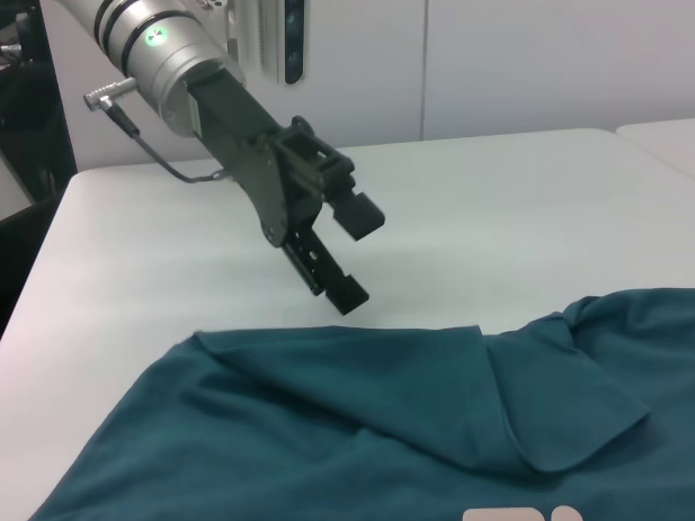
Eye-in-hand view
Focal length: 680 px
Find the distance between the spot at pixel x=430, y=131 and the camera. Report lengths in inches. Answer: 32.7in
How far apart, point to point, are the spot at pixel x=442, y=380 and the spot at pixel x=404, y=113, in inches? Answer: 20.2in
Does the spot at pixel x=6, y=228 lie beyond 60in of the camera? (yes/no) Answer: no
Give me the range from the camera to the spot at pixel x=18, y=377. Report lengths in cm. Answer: 40.4cm
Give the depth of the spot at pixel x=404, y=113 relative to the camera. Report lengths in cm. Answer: 81.5cm
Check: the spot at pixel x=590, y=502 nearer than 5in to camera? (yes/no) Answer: no
